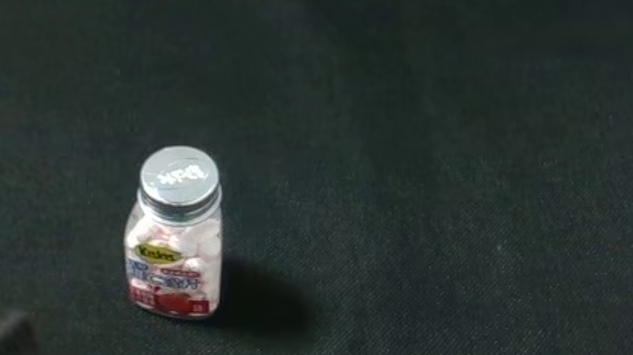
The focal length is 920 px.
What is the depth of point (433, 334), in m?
0.43
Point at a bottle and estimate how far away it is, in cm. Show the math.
Pixel: (172, 241)
Edges: (126, 232), (220, 232)
Size in the image = 220 − 126 = 94 px
Physical size ≈ 3.9 cm
Distance from the camera = focal length × physical size / size in the image = 920 × 3.9 / 94 = 38.2 cm
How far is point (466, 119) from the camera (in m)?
0.54
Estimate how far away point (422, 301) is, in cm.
44.7
